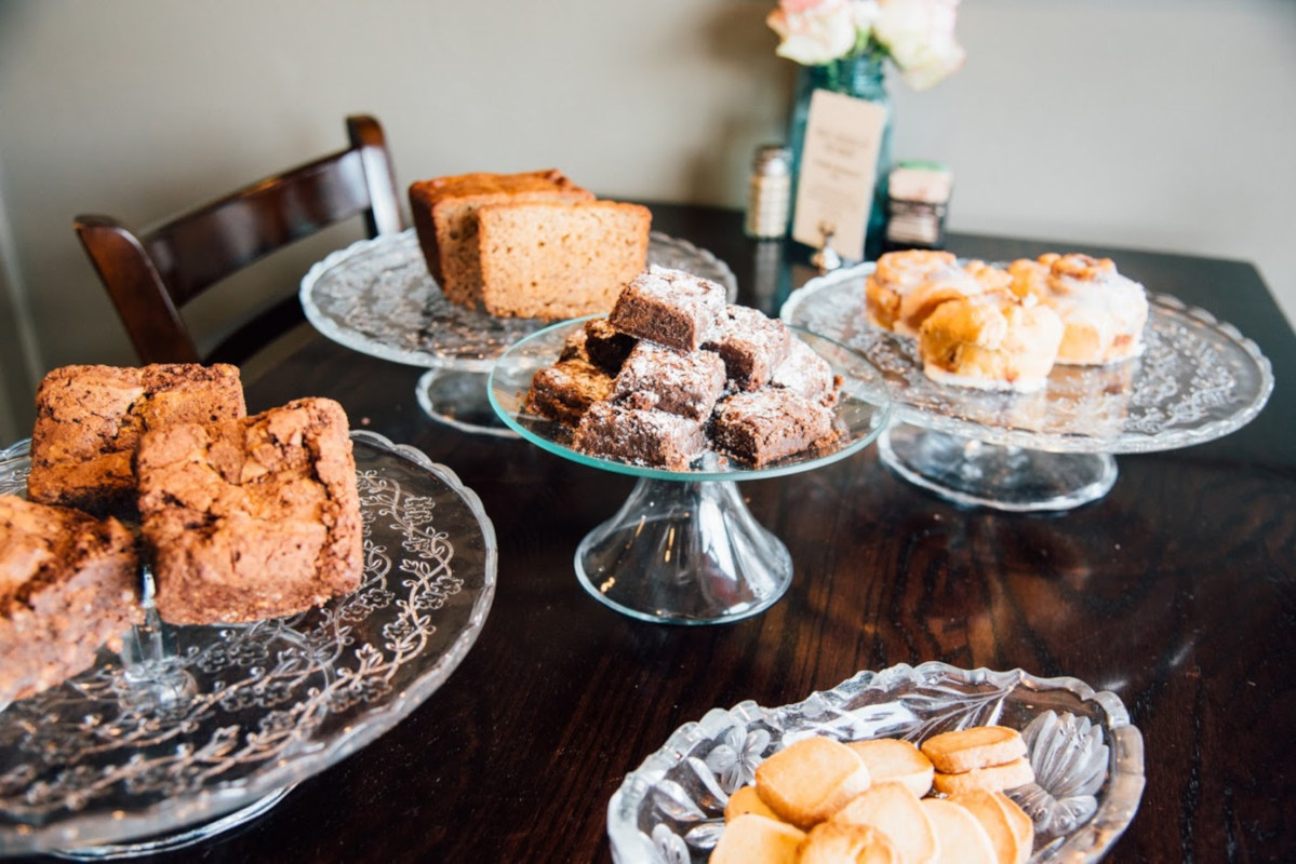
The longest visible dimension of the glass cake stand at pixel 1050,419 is 31.1cm.
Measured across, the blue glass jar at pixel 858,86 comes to 8.2cm.
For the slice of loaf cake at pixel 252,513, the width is 9.8cm.
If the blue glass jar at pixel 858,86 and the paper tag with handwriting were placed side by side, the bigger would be the blue glass jar.
